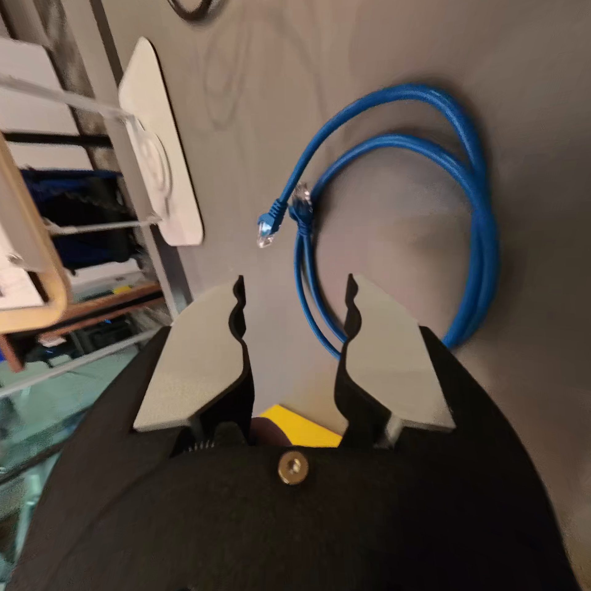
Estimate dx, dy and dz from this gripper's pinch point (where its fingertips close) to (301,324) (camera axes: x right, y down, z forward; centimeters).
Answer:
(0.6, 3.9, 10.6)

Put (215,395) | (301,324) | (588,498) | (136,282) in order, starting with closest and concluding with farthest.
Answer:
(215,395)
(588,498)
(301,324)
(136,282)

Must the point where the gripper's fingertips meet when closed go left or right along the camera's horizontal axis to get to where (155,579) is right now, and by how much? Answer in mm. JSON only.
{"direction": "left", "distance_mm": 21}

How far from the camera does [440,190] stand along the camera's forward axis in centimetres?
12.7

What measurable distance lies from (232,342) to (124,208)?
1.68m

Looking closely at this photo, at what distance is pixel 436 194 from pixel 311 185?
0.283ft

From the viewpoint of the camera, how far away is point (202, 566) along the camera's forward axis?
0.124ft

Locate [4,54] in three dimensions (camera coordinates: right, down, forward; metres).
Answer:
(-3.394, -2.813, 2.889)

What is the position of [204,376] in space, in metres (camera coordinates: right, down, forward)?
(-0.026, 0.023, 0.072)

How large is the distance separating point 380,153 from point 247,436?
160mm

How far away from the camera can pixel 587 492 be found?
0.12 metres

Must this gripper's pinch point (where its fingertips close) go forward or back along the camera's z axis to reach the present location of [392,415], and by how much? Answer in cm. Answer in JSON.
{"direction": "back", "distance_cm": 8.1}

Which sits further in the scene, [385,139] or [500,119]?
[385,139]

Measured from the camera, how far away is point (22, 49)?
117.58 inches

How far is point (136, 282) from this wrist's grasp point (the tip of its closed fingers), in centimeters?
465.5

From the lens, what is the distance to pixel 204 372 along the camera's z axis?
72 millimetres

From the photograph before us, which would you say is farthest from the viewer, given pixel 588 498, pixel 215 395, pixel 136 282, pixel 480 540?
pixel 136 282

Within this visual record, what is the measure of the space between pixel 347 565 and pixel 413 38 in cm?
18.3

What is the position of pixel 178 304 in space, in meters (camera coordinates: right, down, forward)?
(-0.249, 0.019, 0.529)

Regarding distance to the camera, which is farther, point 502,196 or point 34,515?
point 502,196

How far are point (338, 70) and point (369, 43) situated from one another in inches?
0.80

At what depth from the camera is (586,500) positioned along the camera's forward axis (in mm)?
127

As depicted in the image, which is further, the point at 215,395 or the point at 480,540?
the point at 215,395

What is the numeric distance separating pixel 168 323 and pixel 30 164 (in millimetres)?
2606

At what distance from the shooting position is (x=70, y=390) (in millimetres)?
4386

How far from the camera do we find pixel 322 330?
22.9cm

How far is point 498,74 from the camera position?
0.10m
